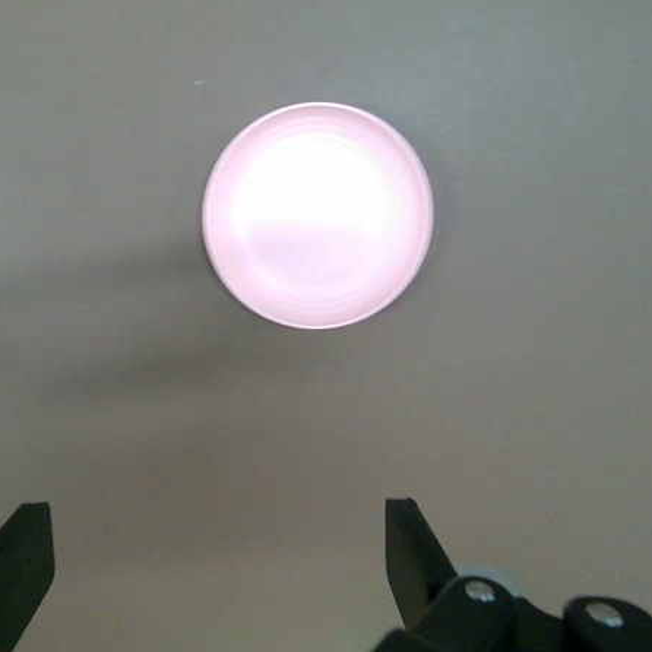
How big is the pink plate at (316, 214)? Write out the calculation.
Real span ≈ 20.0 cm
Opposite edges: (203, 215), (431, 215)
Span in pixels = 431 − 203 = 228 px
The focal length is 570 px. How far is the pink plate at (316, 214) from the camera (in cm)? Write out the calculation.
Distance = focal length × real span / span in pixels = 570 × 20.0 / 228 = 50.0 cm
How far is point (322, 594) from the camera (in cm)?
61.2
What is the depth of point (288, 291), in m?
0.527
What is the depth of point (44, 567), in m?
0.145
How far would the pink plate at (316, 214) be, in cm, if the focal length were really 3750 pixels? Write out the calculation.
Distance = focal length × real span / span in pixels = 3750 × 20.0 / 228 = 328.9 cm
